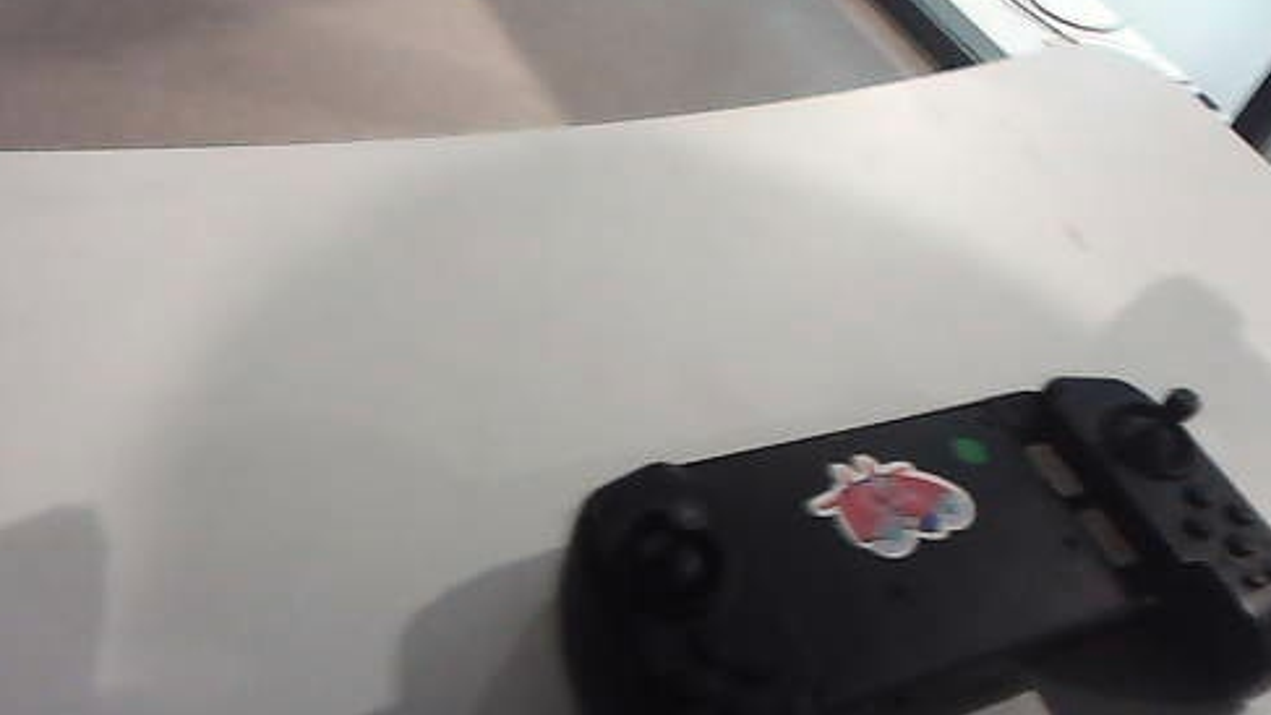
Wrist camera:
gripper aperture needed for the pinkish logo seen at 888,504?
3.7 cm.
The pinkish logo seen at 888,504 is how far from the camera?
34.1 cm.
